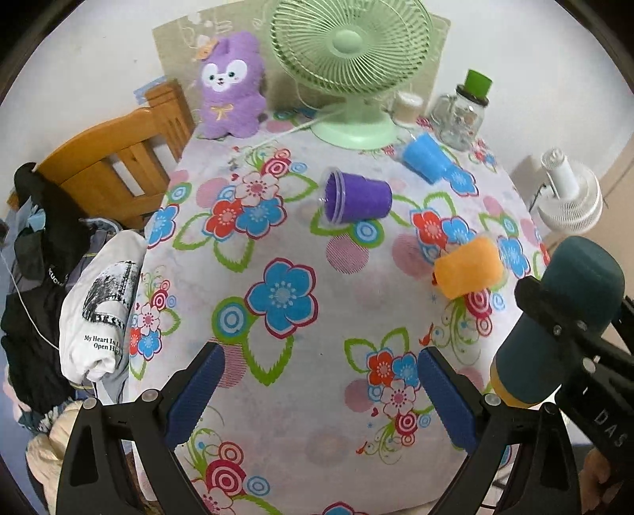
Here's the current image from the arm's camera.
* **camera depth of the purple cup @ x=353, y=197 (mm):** 268
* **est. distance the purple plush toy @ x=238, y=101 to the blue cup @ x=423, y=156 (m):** 0.34
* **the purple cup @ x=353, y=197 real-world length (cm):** 9
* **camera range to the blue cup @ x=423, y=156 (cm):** 33
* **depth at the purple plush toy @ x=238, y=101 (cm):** 34
